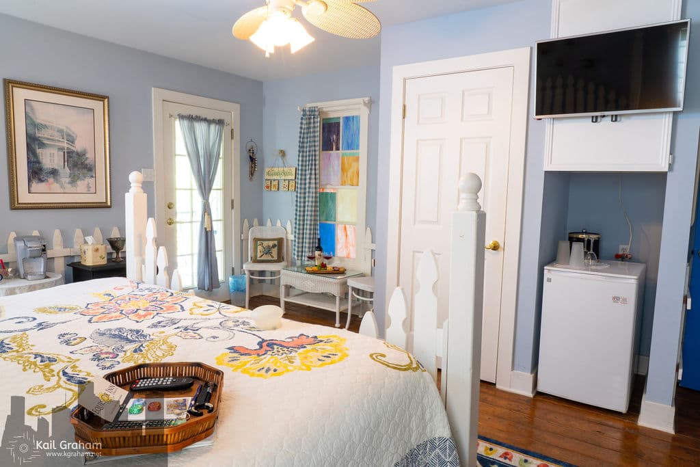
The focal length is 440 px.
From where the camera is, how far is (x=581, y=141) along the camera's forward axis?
2.61 meters

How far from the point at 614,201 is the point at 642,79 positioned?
3.48ft

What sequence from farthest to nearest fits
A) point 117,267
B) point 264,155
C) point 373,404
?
point 264,155, point 117,267, point 373,404

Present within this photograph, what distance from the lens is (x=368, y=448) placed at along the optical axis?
1.15 meters

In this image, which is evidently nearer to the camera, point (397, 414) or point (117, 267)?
point (397, 414)

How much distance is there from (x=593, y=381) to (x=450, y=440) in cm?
170

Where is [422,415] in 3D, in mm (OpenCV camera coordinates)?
(225, 567, 1373)

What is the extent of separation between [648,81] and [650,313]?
168 cm

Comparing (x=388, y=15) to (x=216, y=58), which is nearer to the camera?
(x=388, y=15)

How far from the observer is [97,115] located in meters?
3.62

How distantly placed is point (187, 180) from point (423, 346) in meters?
3.53

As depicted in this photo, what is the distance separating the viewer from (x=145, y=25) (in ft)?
10.8

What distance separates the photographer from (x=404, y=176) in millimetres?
3227

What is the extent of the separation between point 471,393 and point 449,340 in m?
0.18

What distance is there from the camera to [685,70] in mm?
2227

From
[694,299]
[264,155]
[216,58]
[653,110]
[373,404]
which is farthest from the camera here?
[264,155]

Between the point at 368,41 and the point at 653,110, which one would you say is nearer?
the point at 653,110

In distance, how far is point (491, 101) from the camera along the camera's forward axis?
287 centimetres

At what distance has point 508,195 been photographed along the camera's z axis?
112 inches

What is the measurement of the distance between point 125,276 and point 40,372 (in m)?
2.63

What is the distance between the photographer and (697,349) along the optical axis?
2.91 meters

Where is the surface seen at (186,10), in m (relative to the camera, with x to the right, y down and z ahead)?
(-1.10, -1.50, 2.97)

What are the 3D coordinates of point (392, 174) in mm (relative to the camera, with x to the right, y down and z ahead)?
(317, -442, 3271)
